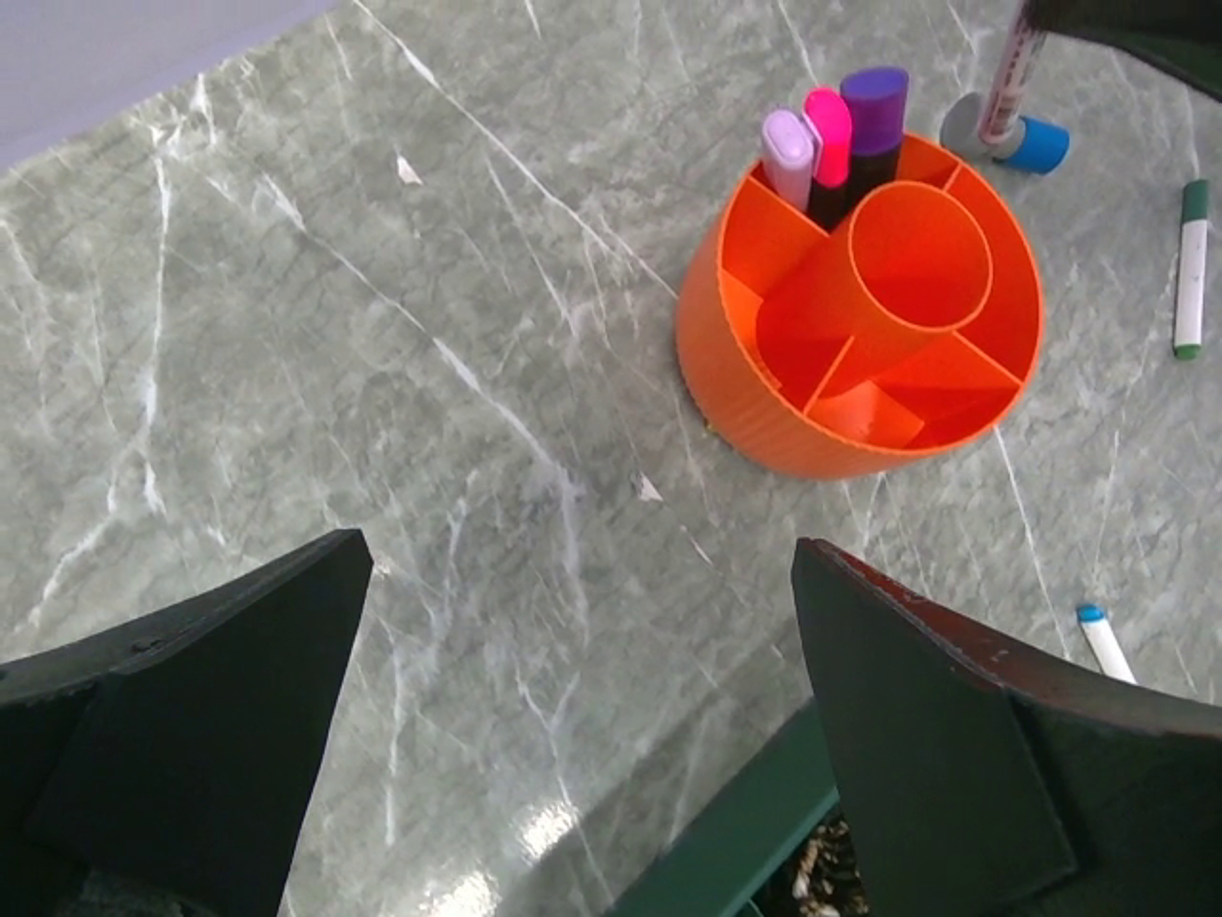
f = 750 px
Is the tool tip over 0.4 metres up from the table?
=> No
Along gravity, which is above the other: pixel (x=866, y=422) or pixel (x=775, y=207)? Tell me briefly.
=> The one that's higher is pixel (x=775, y=207).
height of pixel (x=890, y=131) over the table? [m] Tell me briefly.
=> Relative to the table, the height of pixel (x=890, y=131) is 0.109 metres.
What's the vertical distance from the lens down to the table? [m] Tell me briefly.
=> The lens's height over the table is 0.357 metres.
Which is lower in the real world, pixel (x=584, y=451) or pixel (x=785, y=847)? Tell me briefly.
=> The one that's lower is pixel (x=584, y=451).
